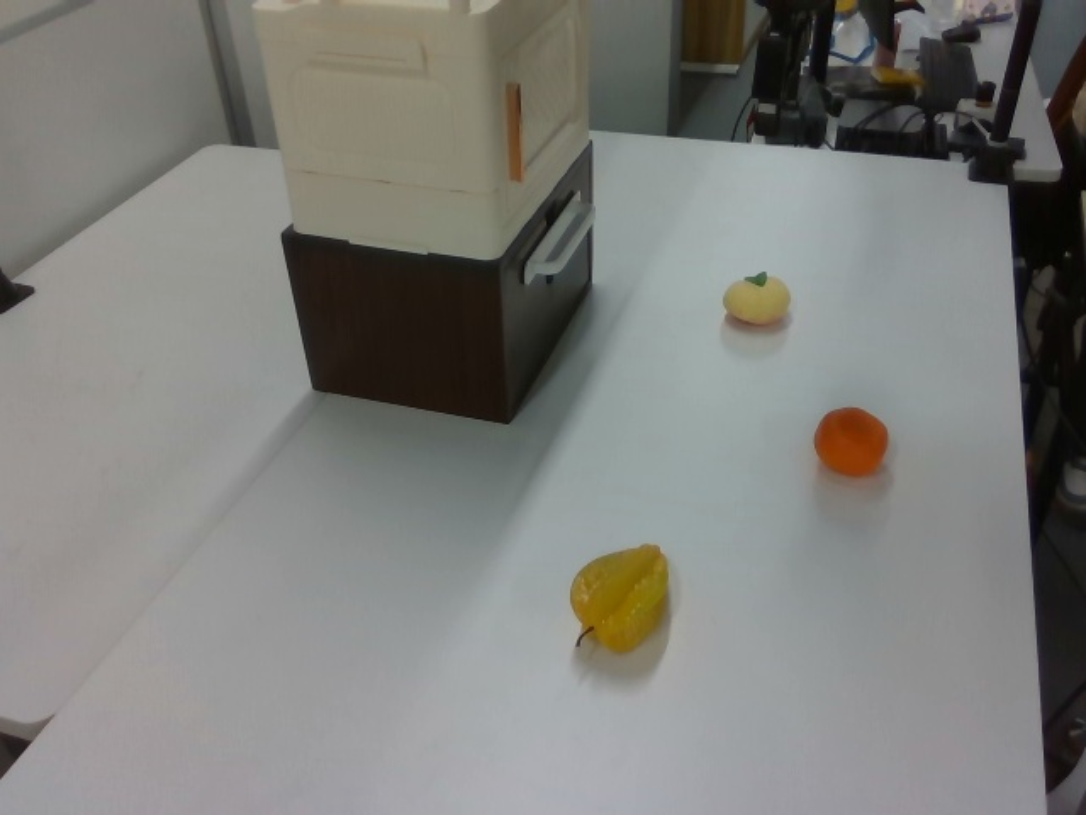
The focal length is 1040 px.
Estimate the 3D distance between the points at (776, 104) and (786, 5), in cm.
9.0
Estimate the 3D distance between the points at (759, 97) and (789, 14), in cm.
7.7
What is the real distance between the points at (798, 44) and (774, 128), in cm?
7.9
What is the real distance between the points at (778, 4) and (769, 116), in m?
0.102
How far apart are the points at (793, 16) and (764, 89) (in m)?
0.068
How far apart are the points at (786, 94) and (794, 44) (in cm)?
10.4
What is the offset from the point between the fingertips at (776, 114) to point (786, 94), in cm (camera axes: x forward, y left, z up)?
2.8, -1.7, 2.9
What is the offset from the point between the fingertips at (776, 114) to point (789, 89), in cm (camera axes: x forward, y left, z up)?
2.3, -1.9, 3.3
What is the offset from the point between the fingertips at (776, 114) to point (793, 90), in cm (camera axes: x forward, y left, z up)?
2.3, -2.3, 3.1
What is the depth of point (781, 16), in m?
0.957
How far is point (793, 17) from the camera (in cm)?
95.9
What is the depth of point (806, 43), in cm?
102.2
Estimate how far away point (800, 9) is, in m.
0.951
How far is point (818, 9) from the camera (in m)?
0.956
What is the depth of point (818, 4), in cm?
95.3
